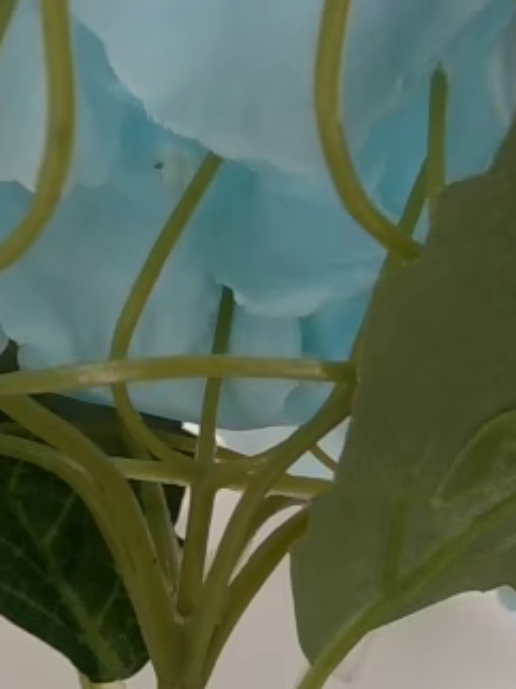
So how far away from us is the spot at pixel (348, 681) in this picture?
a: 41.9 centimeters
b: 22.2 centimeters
b: 22.2 centimeters
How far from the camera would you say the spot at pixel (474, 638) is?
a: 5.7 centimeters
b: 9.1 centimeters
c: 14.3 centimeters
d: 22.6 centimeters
d: 22.6 centimeters
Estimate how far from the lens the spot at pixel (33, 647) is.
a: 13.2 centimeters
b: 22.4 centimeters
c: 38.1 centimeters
b: 22.4 centimeters
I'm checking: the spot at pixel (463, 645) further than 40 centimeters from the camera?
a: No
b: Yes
a: No
